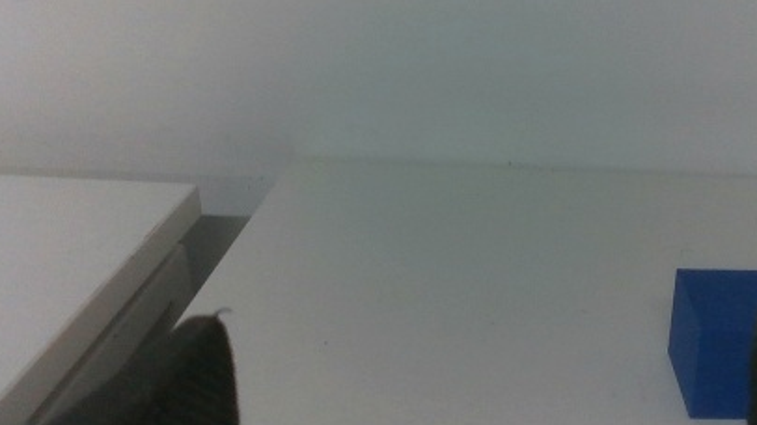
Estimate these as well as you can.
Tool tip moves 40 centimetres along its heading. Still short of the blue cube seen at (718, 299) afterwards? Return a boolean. false
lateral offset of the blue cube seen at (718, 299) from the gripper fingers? 0.116 metres to the right
